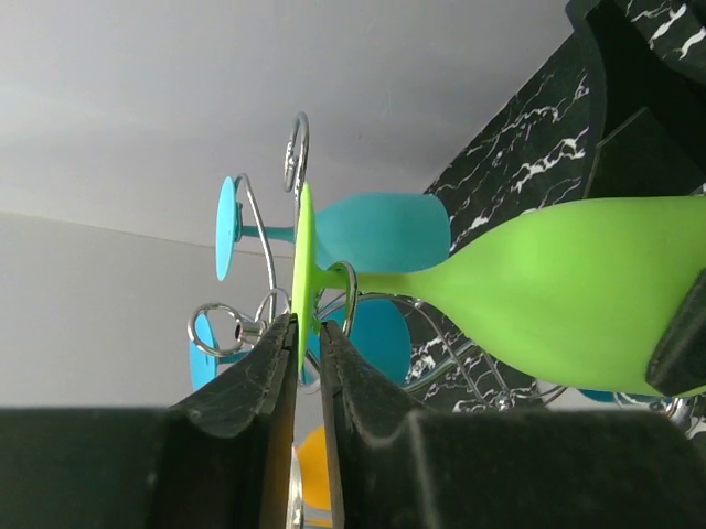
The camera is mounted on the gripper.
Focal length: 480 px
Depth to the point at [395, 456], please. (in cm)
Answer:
4.1 cm
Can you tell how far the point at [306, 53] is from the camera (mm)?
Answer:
499 mm
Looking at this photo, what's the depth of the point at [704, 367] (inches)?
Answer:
6.7 in
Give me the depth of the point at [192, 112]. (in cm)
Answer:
53.7 cm
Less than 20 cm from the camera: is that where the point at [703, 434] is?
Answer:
No
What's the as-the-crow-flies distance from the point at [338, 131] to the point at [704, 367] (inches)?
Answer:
19.4 in
